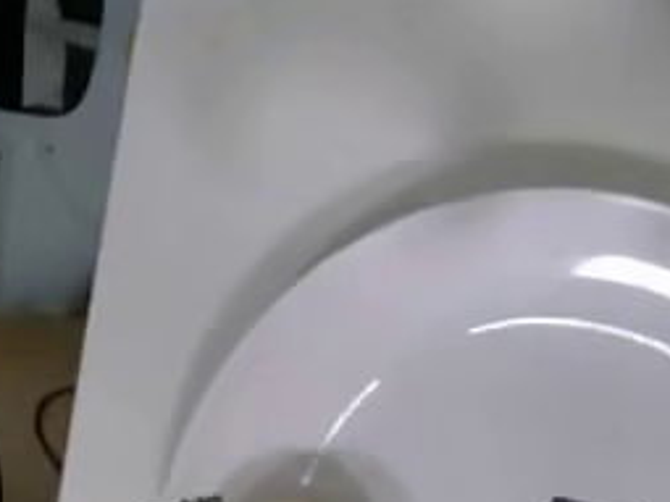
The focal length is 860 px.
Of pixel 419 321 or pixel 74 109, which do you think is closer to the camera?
pixel 419 321

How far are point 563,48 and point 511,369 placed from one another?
0.456 feet

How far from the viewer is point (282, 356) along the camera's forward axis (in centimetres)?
34.2

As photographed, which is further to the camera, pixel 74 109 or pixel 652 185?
pixel 74 109

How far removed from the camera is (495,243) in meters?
0.34

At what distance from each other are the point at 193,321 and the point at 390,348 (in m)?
0.09

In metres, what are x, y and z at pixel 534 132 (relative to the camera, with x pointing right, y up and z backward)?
(0.085, 0.050, -0.369)

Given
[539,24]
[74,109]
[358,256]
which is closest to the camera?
[358,256]

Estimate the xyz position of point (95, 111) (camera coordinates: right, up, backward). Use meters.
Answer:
(-0.250, 0.144, -0.913)

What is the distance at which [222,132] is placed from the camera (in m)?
0.38

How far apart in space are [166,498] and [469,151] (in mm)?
190

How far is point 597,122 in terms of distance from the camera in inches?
14.48

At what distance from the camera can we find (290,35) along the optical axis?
38.2 centimetres

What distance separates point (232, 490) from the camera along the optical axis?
341mm

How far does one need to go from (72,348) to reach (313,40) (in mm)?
877

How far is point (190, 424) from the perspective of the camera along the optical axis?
13.27 inches

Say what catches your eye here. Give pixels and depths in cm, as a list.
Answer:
- plate [626, 403]: 34.6 cm

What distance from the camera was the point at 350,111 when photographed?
0.38m
